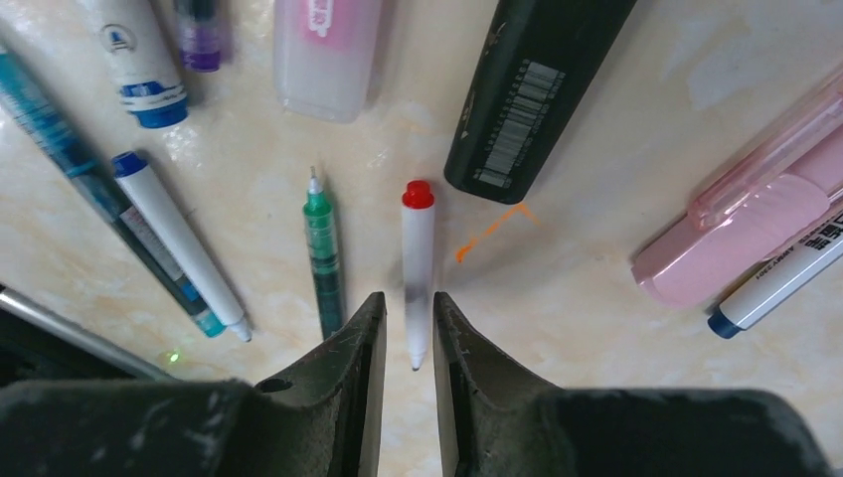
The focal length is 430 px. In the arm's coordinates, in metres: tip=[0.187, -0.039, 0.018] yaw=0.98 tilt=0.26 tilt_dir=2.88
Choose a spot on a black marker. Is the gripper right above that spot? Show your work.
Black marker: at (527, 89)
Spot straight below the gripper: (410, 300)
Offset right in the picture ≈ 0.028 m
Offset up in the picture ≈ 0.075 m
Picture right, in the arm's axes = (cos(yaw), sin(yaw)) = (cos(0.98), sin(0.98)) = (0.557, 0.830)
Picture up, in the arm's axes = (-sin(yaw), cos(yaw)) = (-0.830, 0.557)
Move = offset right × picture right + offset up × picture up = 0.028 × (0.557, 0.830) + 0.075 × (-0.830, 0.557) = (-0.047, 0.065) m
New position = tip + move = (0.187, -0.039) + (-0.047, 0.065) = (0.140, 0.026) m
Distance to move = √((-0.047)² + 0.065²) = 0.080 m
Lined up (within 0.02 m)? 0.080 ≥ 0.02, so no
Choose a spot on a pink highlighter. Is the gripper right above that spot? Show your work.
Pink highlighter: at (760, 234)
Spot straight below the gripper: (410, 300)
Offset right in the picture ≈ 0.096 m
Offset up in the picture ≈ 0.039 m
Picture right, in the arm's axes = (cos(yaw), sin(yaw)) = (cos(0.98), sin(0.98)) = (0.557, 0.830)
Picture up, in the arm's axes = (-sin(yaw), cos(yaw)) = (-0.830, 0.557)
Move = offset right × picture right + offset up × picture up = 0.096 × (0.557, 0.830) + 0.039 × (-0.830, 0.557) = (0.021, 0.101) m
New position = tip + move = (0.187, -0.039) + (0.021, 0.101) = (0.208, 0.062) m
Distance to move = √(0.021² + 0.101²) = 0.103 m
Lined up (within 0.02 m)? 0.103 ≥ 0.02, so no
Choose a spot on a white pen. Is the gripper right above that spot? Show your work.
White pen: at (418, 258)
Spot straight below the gripper: (410, 300)
Offset right in the picture ≈ 0.002 m
Offset up in the picture ≈ 0.020 m
Picture right, in the arm's axes = (cos(yaw), sin(yaw)) = (cos(0.98), sin(0.98)) = (0.557, 0.830)
Picture up, in the arm's axes = (-sin(yaw), cos(yaw)) = (-0.830, 0.557)
Move = offset right × picture right + offset up × picture up = 0.002 × (0.557, 0.830) + 0.020 × (-0.830, 0.557) = (-0.015, 0.013) m
New position = tip + move = (0.187, -0.039) + (-0.015, 0.013) = (0.172, -0.026) m
Distance to move = √((-0.015)² + 0.013²) = 0.01985 m
Lined up (within 0.02 m)? 0.01985 < 0.02, so yes
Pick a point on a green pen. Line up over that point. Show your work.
Green pen: at (322, 260)
Spot straight below the gripper: (410, 300)
Offset right in the picture ≈ -0.029 m
Offset up in the picture ≈ 0.015 m
Picture right, in the arm's axes = (cos(yaw), sin(yaw)) = (cos(0.98), sin(0.98)) = (0.557, 0.830)
Picture up, in the arm's axes = (-sin(yaw), cos(yaw)) = (-0.830, 0.557)
Move = offset right × picture right + offset up × picture up = -0.029 × (0.557, 0.830) + 0.015 × (-0.830, 0.557) = (-0.029, -0.016) m
New position = tip + move = (0.187, -0.039) + (-0.029, -0.016) = (0.158, -0.055) m
Distance to move = √((-0.029)² + (-0.016)²) = 0.033 m
Lined up already (within 0.02 m)? 0.033 ≥ 0.02, so no
